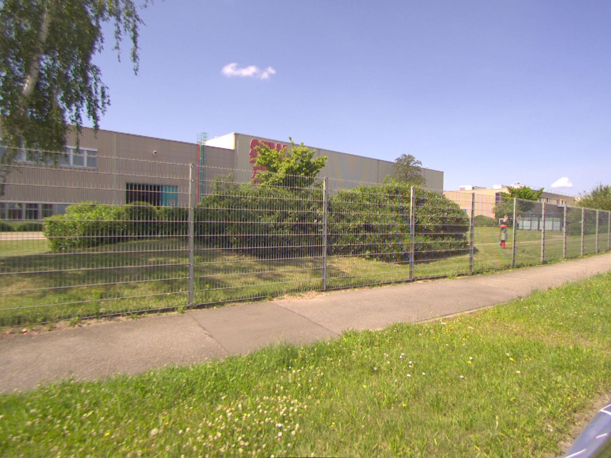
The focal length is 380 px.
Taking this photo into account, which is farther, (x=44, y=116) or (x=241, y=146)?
(x=241, y=146)

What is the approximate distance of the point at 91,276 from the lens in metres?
6.59

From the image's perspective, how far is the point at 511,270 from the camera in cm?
1109

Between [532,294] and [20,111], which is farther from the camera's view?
[532,294]

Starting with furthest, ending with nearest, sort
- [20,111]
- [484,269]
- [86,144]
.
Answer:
[86,144] → [484,269] → [20,111]

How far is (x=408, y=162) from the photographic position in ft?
225

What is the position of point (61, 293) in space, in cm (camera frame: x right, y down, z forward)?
(-358, 91, 560)

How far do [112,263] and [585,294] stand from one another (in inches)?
354

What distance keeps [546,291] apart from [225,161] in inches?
1780

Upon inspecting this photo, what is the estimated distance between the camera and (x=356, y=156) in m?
65.8

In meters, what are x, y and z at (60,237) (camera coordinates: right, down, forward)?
(-6.27, 0.21, 9.76)

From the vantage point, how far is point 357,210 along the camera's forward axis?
10986mm

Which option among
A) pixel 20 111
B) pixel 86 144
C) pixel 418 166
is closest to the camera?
pixel 20 111

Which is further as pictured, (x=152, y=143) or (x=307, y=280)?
(x=152, y=143)

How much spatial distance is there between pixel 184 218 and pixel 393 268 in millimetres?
5441

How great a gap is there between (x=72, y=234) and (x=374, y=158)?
6373 cm

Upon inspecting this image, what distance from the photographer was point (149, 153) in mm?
42841

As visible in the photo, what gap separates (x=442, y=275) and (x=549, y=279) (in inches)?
103

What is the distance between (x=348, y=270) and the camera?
354 inches

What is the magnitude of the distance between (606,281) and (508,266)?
9.15 ft

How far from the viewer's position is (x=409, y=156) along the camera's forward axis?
66.9 m

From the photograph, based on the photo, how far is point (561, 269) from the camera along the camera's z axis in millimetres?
11572

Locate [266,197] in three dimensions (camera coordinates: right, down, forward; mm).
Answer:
(-1094, -851, 10597)
